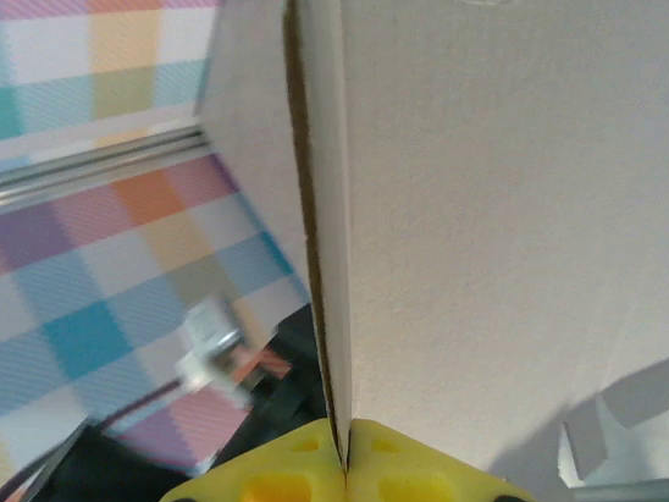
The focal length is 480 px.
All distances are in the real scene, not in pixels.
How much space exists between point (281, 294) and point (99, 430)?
548 mm

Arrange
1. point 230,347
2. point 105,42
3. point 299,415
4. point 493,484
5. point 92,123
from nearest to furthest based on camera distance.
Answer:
point 493,484
point 299,415
point 230,347
point 105,42
point 92,123

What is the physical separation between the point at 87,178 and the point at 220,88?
249 millimetres

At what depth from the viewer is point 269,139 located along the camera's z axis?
66.3 cm

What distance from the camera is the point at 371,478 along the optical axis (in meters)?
0.068

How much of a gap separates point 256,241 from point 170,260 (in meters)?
0.146

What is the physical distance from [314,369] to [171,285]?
0.520 m

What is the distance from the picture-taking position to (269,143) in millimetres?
667

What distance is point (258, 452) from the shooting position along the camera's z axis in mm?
76

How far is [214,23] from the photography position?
658 mm

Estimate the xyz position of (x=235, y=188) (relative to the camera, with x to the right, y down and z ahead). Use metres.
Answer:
(-0.174, -0.109, 0.845)

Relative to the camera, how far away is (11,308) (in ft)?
2.037

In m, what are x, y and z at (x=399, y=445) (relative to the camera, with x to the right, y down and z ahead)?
(0.011, 0.032, 0.078)

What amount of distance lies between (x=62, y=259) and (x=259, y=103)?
1.162 ft

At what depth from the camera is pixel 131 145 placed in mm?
770

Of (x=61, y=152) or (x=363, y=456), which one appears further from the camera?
(x=61, y=152)

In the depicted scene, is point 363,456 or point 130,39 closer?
point 363,456

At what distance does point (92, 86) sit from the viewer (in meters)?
0.633

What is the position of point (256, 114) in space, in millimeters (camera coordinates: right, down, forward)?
(-106, -187, 663)

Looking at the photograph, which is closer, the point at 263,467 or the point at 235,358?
the point at 263,467

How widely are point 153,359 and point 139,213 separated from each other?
9.29 inches

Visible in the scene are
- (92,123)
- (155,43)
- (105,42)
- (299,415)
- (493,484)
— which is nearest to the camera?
(493,484)

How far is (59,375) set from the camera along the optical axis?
606 millimetres
